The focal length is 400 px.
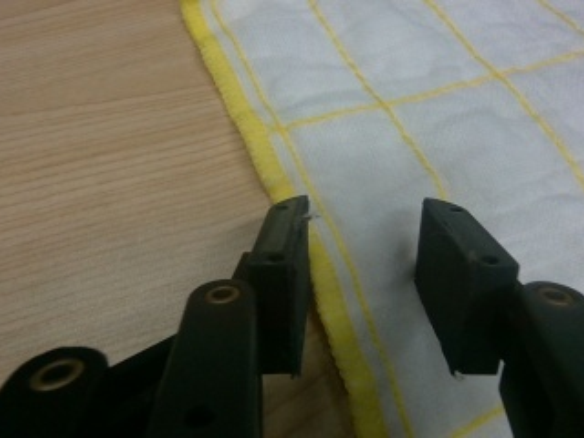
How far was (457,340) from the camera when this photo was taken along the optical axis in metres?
0.073

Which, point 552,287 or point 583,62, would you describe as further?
point 583,62

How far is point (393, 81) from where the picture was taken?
14.2 cm

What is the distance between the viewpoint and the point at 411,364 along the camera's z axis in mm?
99

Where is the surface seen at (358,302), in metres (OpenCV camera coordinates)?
(0.018, 0.023, 0.106)

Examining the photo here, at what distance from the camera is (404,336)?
102mm

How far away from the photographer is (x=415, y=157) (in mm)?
127

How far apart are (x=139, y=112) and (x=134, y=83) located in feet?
0.046

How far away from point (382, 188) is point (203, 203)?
0.055 meters

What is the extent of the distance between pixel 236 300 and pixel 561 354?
0.166 ft

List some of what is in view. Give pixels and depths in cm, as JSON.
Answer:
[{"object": "yellow hem", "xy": [247, 128], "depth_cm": 13.3}]

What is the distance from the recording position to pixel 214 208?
12.1 centimetres

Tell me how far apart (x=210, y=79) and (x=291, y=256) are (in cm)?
9.5

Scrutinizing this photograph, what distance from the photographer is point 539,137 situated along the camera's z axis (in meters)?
0.129

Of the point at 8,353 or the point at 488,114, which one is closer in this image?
the point at 8,353

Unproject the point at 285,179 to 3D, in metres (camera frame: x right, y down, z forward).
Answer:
(-0.002, -0.012, 0.124)

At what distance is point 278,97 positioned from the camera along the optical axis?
14.0 centimetres
